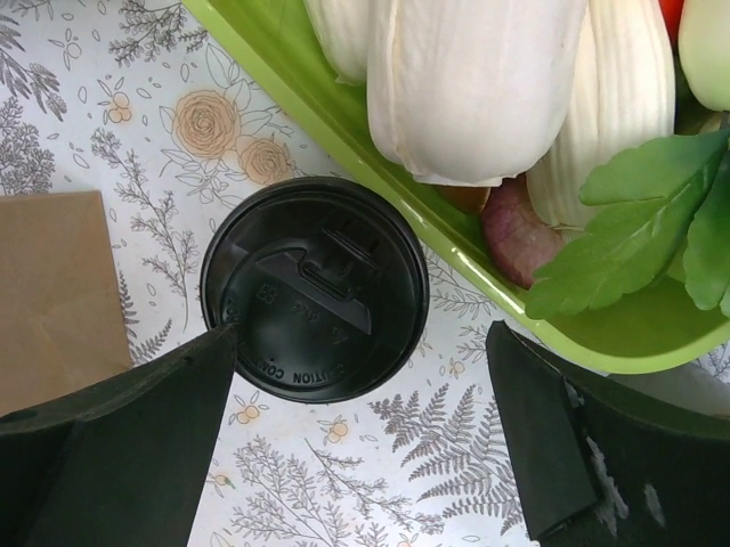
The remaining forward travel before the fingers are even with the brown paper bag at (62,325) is 51 mm.
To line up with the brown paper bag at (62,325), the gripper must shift left.
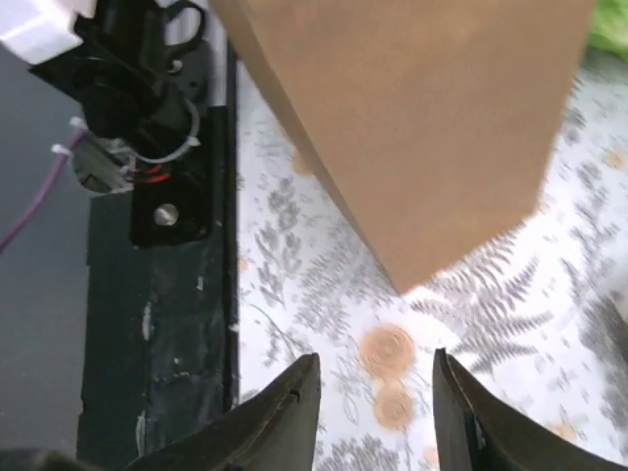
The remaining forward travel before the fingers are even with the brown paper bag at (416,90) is 92 mm.
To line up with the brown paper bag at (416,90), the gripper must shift right.
